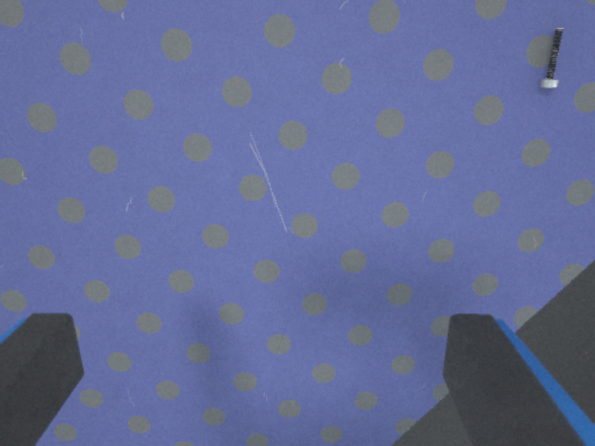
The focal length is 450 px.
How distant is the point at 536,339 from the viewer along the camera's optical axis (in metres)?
0.969

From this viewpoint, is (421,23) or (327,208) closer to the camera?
(421,23)

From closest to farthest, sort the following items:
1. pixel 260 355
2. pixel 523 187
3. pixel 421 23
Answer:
pixel 421 23 → pixel 523 187 → pixel 260 355

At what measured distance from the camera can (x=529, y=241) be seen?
0.181 m

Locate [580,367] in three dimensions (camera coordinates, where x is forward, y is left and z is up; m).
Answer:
(0.995, -0.630, -0.322)

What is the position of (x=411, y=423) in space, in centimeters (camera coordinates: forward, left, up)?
(21.3, -5.5, -9.5)

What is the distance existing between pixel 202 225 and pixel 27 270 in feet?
0.249

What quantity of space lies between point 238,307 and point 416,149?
97mm

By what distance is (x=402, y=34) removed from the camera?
0.154 metres

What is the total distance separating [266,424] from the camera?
0.213m

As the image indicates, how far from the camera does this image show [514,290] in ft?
0.620

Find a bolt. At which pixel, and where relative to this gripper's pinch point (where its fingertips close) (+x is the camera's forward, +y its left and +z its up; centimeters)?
(553, 57), offset (5.2, -9.6, 8.5)

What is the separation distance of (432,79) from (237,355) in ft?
0.457

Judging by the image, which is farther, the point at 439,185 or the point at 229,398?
the point at 229,398

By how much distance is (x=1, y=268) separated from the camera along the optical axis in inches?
7.24

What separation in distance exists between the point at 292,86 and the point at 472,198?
0.082 metres

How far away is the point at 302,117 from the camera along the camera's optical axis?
0.164 meters

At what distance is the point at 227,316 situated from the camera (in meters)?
0.192
